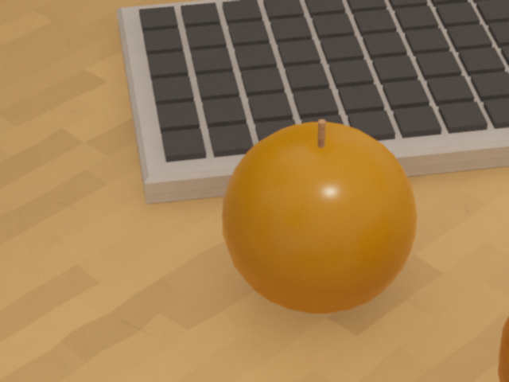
[request] From this vantage point, how far off is the surface at 469,12? A rough figure will do.
[reply] 25 in.
[request] I need the actual distance from the surface at 140,43 to the surface at 123,318, not the on-screen one. A rough figure will do.
[reply] 6 in.
[request] Which of these two is further from the camera: the surface at 140,43, the surface at 123,318?
[reply] The surface at 140,43.
[request] Checking: how far is the surface at 469,12 from the surface at 305,179? A rough figure will do.
[reply] 8 in.
